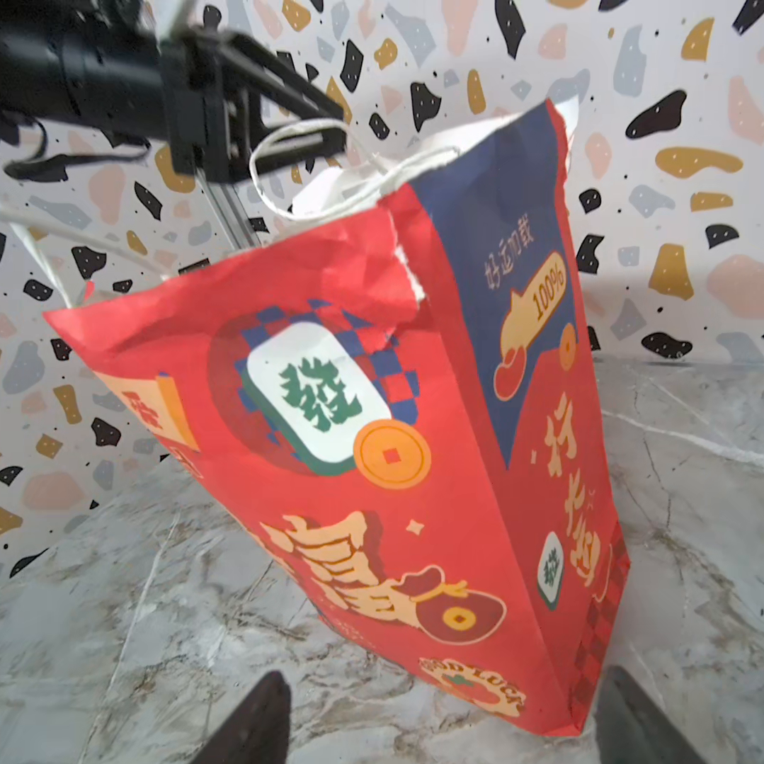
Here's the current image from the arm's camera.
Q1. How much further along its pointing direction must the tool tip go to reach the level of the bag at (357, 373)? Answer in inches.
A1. 2.6

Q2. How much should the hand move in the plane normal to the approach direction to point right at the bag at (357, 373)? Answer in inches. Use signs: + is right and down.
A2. [-0.9, -1.5]

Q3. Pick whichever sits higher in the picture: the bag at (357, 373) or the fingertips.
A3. the bag at (357, 373)

